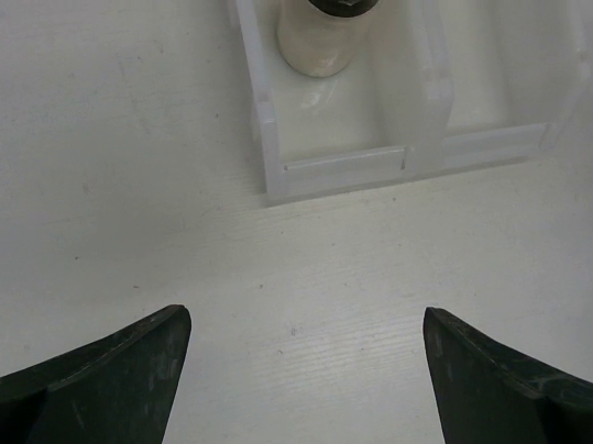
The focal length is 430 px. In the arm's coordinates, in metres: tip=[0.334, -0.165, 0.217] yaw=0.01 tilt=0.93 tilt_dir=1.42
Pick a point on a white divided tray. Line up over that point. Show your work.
White divided tray: pixel (441, 52)
Where the gripper would land: (261, 295)
Gap right in the image ≈ 0.112 m
Gap up in the image ≈ 0.165 m
Image right, in the arm's axes = (cos(yaw), sin(yaw)) = (cos(0.01), sin(0.01)) = (1.000, 0.010)
Image up, in the arm's axes = (-sin(yaw), cos(yaw)) = (-0.010, 1.000)
Move = gap right * image right + gap up * image up = 0.112 * (1.000, 0.010) + 0.165 * (-0.010, 1.000) = (0.110, 0.166) m
Goal = tip + move = (0.334, -0.165) + (0.110, 0.166) = (0.444, 0.001) m
Length of the move = sqrt(0.110^2 + 0.166^2) = 0.199 m
Lined up before the move (within 0.02 m)? 0.199 >= 0.02, so no
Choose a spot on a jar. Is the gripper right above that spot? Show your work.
Jar: pixel (321, 33)
Where the gripper would land: (261, 295)
Gap right in the image ≈ 0.032 m
Gap up in the image ≈ 0.175 m
Image right, in the arm's axes = (cos(yaw), sin(yaw)) = (cos(0.01), sin(0.01)) = (1.000, 0.010)
Image up, in the arm's axes = (-sin(yaw), cos(yaw)) = (-0.010, 1.000)
Move = gap right * image right + gap up * image up = 0.032 * (1.000, 0.010) + 0.175 * (-0.010, 1.000) = (0.030, 0.175) m
Goal = tip + move = (0.334, -0.165) + (0.030, 0.175) = (0.364, 0.010) m
Length of the move = sqrt(0.030^2 + 0.175^2) = 0.178 m
Lined up (within 0.02 m)? 0.178 >= 0.02, so no
